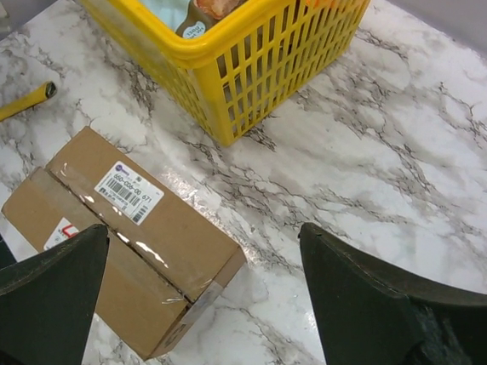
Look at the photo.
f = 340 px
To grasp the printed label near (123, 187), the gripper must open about 0.044 meters.
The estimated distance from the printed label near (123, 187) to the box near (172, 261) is 0.106 meters.
